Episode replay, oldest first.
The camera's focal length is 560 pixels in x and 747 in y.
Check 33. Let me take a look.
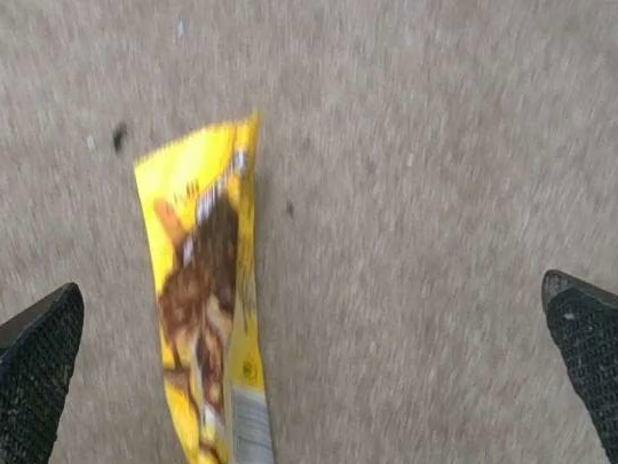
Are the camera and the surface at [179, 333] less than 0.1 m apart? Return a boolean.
False
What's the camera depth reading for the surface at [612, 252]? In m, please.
0.325 m.
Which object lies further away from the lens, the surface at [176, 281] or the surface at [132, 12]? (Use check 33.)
The surface at [132, 12].
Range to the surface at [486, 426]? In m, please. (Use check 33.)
0.268 m.
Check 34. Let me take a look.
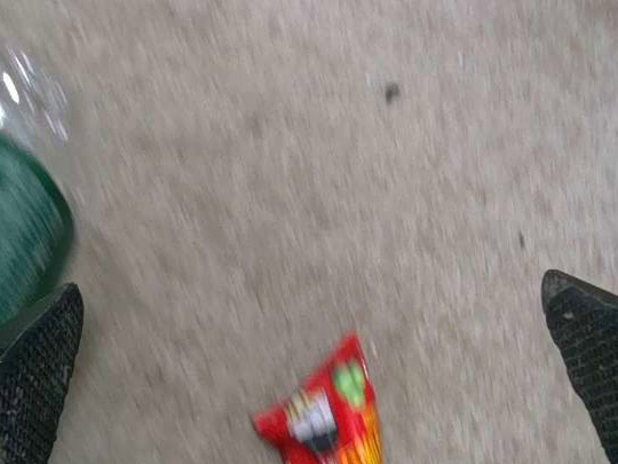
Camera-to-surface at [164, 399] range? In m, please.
0.205 m.
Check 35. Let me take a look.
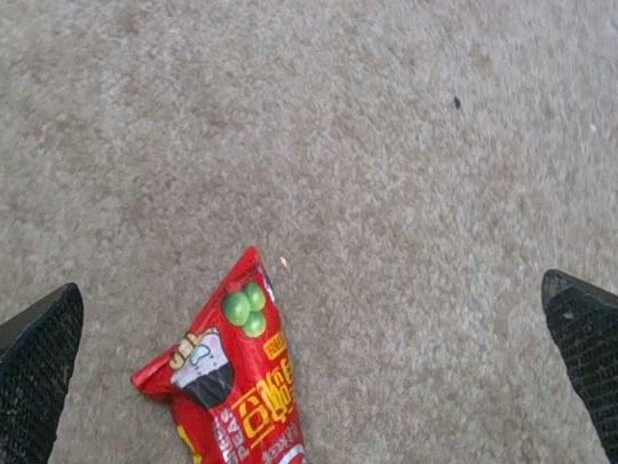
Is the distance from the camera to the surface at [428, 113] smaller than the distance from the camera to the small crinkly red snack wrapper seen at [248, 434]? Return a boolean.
False
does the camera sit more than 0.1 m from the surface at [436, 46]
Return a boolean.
True
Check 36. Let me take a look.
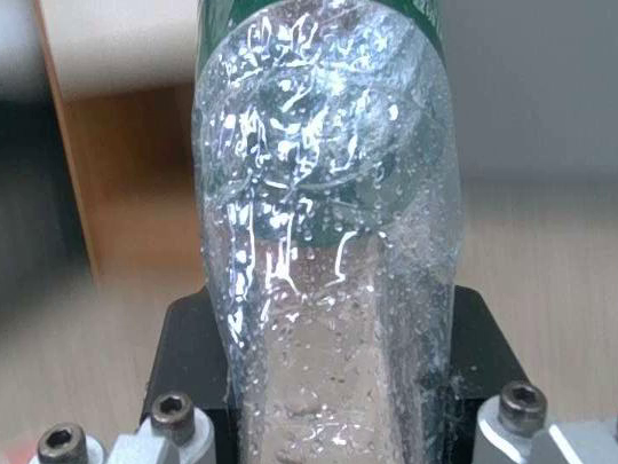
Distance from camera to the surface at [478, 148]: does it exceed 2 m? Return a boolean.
False
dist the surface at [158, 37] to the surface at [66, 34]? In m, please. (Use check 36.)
0.158 m.
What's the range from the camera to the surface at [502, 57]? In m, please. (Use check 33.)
0.381 m.
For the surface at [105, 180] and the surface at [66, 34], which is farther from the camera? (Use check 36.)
The surface at [105, 180].
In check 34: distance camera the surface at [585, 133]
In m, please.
0.398 m.
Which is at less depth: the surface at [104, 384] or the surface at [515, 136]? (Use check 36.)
The surface at [104, 384].
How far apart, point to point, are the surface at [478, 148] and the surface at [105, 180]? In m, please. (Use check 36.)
0.610 m.
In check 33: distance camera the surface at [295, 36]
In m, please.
0.360 m.
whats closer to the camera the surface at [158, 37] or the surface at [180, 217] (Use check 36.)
The surface at [158, 37].
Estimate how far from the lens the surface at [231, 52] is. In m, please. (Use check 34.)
0.319 m.
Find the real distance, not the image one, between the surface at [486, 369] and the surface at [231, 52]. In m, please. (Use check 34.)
0.186 m.
